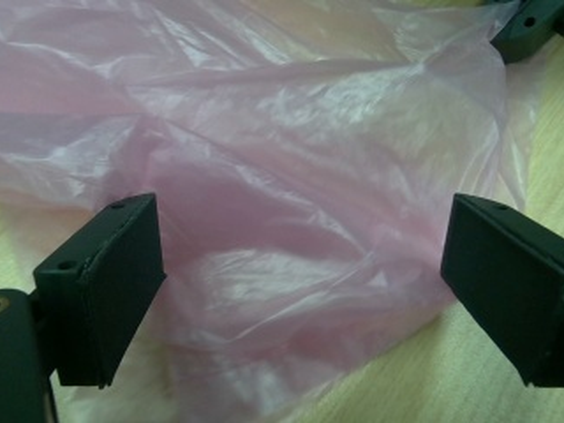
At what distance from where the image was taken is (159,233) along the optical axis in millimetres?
89

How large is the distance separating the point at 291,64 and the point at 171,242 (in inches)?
2.78

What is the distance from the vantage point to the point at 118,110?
0.365 ft

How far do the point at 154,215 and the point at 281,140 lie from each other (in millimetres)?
41

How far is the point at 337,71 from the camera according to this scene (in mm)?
123

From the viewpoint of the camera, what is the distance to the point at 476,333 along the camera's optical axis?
0.10m

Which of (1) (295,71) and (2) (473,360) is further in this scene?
(1) (295,71)

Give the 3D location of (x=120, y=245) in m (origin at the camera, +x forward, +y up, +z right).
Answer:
(0.072, -0.007, -0.031)

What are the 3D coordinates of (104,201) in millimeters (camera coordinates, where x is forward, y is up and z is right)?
(97, 3, -46)

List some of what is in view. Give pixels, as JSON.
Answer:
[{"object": "crumpled pink film", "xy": [295, 238]}]

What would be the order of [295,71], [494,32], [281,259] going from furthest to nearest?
[494,32]
[295,71]
[281,259]

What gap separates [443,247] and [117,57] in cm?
11.3

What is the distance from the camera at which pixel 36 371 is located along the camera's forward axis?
49mm

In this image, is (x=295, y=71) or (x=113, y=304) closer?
(x=113, y=304)

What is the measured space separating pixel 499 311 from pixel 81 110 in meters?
0.12

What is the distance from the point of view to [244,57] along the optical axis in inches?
4.98

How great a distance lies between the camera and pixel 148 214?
0.08 m

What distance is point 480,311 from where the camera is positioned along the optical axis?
7.7 cm
